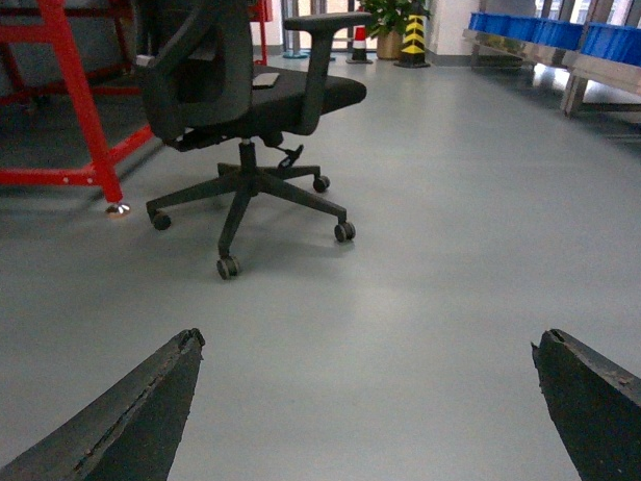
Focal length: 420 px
Of the point at x=120, y=238 and the point at x=155, y=453, which one is farther from the camera?
Answer: the point at x=120, y=238
What is the direct line distance between the point at x=614, y=28 and the point at x=162, y=213, in cm?
Answer: 222 centimeters
The point at x=162, y=213 vs the point at x=101, y=415: how much deeper into the scene is the first, in cm?
Answer: 125 centimeters
Between the point at x=198, y=282 and the point at x=167, y=234, what's closest to the camera?
Answer: the point at x=198, y=282
Say how far the point at x=155, y=453 is from the point at x=120, y=238. (Unit: cm)
Answer: 134 centimeters
For this image, determine the depth of the point at x=614, y=28. (Unit: cm)
Answer: 197 centimeters
Estimate how far the point at x=101, y=415 lies from the point at x=167, y=234 in the physical scene. (Unit: cm)
Answer: 131 centimeters
